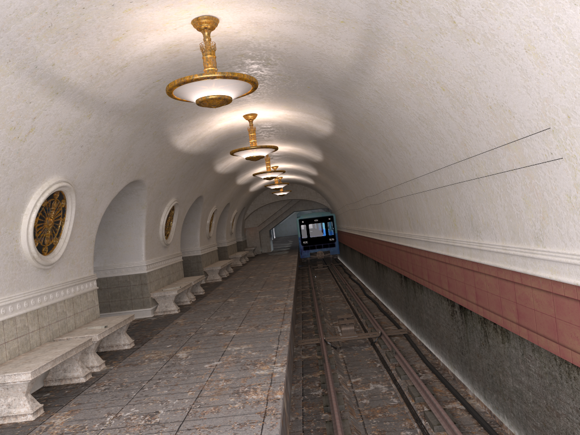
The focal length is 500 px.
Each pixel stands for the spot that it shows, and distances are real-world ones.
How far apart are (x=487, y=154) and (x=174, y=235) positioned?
33.3 ft

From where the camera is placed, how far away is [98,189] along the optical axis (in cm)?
802

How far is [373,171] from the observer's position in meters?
11.0

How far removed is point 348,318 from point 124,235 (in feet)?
19.0

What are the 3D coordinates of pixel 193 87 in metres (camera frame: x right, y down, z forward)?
(-0.99, -1.34, 5.19)

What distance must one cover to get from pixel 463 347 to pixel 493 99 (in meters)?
4.44

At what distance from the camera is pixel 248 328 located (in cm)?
856

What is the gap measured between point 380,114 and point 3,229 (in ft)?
16.7

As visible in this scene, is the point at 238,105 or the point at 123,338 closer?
the point at 123,338

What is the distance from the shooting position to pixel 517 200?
466 centimetres

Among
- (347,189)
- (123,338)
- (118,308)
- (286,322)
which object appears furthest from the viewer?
(347,189)

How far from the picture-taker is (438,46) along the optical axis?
4.34m

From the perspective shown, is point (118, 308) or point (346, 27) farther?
point (118, 308)

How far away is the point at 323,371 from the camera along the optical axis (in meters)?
9.06

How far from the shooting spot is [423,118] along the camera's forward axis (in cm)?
602

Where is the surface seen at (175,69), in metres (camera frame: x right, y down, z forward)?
(-1.53, -1.98, 6.74)

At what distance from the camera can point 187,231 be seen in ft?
55.9

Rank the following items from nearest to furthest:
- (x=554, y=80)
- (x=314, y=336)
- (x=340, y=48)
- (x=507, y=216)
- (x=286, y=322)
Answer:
(x=554, y=80)
(x=507, y=216)
(x=340, y=48)
(x=286, y=322)
(x=314, y=336)

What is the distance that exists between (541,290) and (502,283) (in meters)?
0.89

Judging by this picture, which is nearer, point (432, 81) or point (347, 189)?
point (432, 81)

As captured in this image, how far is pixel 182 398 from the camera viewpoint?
208 inches

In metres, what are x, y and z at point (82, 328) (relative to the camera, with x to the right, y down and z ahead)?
(-3.07, 1.64, 7.43)

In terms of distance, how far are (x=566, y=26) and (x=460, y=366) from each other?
19.5 feet
